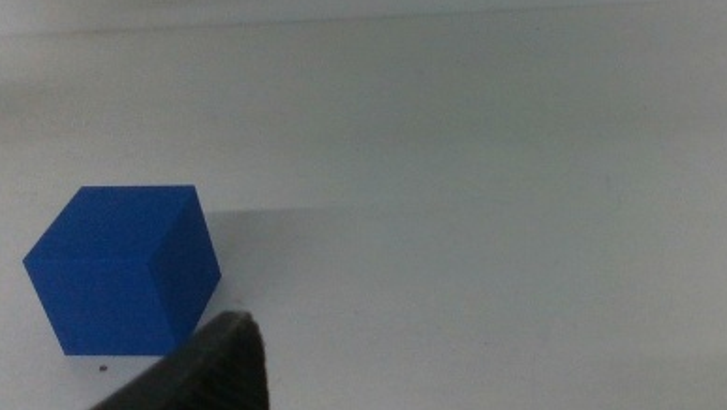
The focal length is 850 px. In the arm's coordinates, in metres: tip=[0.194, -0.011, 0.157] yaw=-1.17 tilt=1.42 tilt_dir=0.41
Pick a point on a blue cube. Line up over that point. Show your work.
Blue cube: at (123, 266)
Going straight down, the gripper lands: below the image
Gap right in the image ≈ -0.143 m
Gap up in the image ≈ 0.165 m
Image right, in the arm's axes = (cos(yaw), sin(yaw)) = (cos(-1.17), sin(-1.17)) = (0.390, -0.921)
Image up, in the arm's axes = (-sin(yaw), cos(yaw)) = (0.921, 0.390)
Move = gap right × image right + gap up × image up = -0.143 × (0.390, -0.921) + 0.165 × (0.921, 0.390) = (0.096, 0.196) m
Target = tip + move = (0.194, -0.011) + (0.096, 0.196) = (0.290, 0.185) m
Distance to move = √(0.096² + 0.196²) = 0.218 m
Lined up before moving (within 0.02 m)? 0.218 ≥ 0.02, so no
